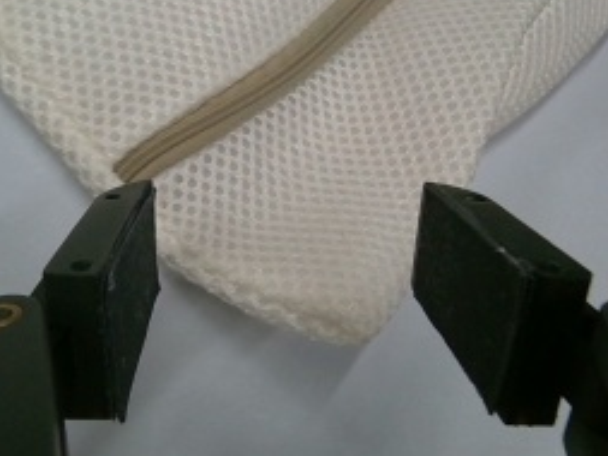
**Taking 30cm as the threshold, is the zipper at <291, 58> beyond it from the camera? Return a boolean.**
False

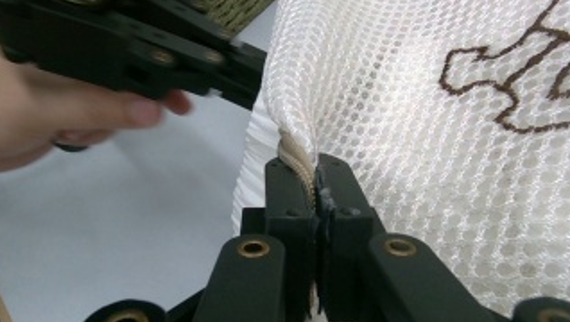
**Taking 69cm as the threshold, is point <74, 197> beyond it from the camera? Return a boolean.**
False

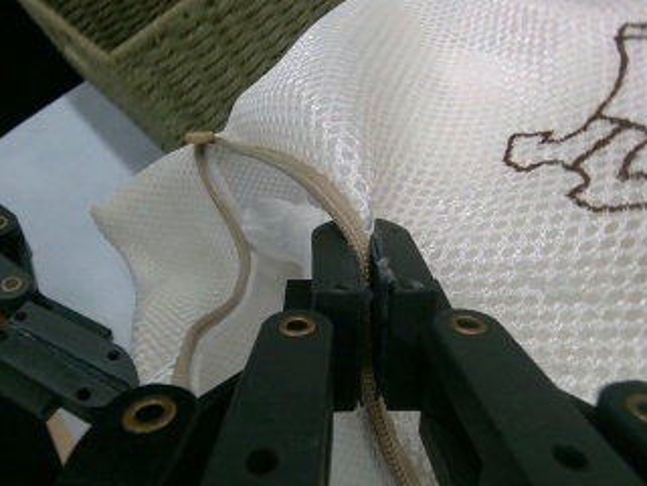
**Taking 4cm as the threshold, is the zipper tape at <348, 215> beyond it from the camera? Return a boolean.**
True

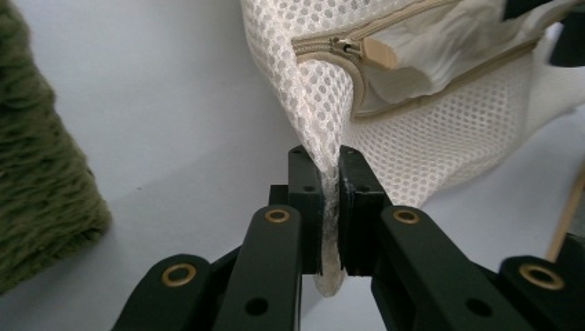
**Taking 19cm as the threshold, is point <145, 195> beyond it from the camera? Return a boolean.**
False

